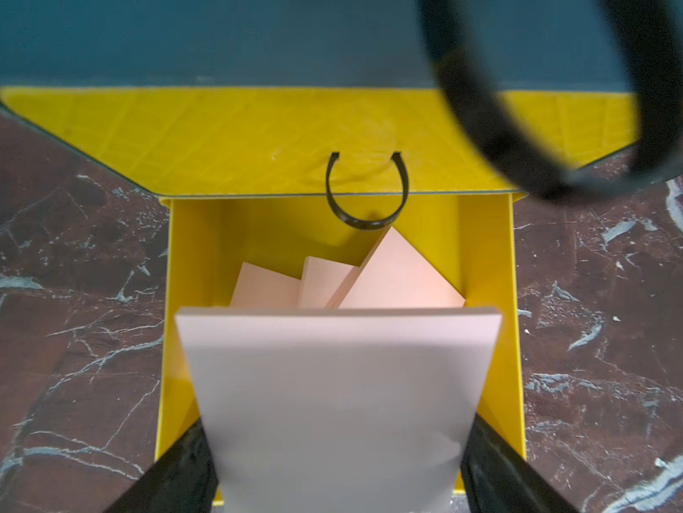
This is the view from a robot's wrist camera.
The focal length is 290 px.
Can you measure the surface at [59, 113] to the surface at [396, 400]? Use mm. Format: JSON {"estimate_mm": 108}
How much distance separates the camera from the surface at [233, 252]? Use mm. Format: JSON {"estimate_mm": 203}
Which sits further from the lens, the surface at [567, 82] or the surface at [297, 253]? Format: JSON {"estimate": "surface at [297, 253]"}
